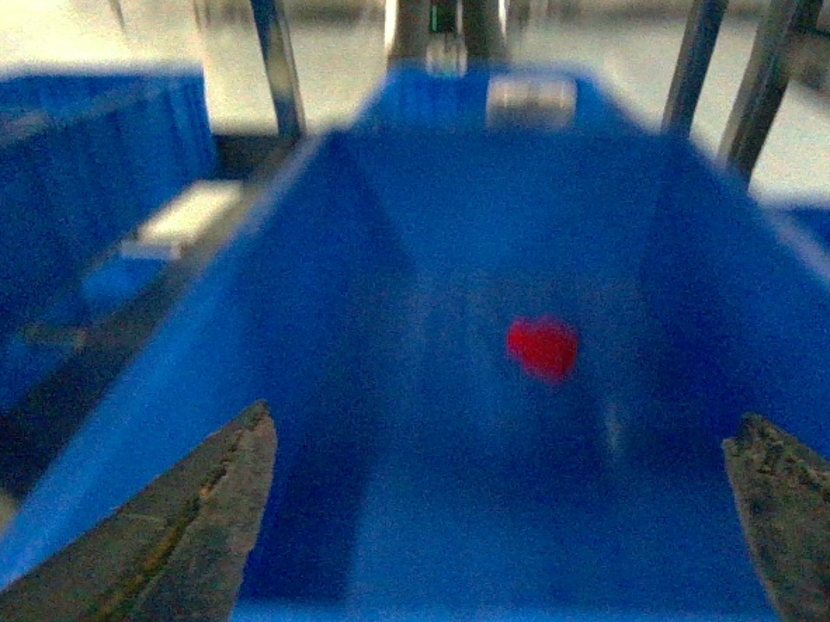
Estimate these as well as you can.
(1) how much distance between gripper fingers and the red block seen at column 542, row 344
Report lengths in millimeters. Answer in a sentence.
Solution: The distance separating the red block seen at column 542, row 344 from the fingertips is 390 millimeters.
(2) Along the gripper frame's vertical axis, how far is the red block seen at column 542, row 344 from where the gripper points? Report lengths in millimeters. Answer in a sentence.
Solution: The TCP, moving up or down in gripper coordinates to center on the red block seen at column 542, row 344, needs to go 208 millimeters down.
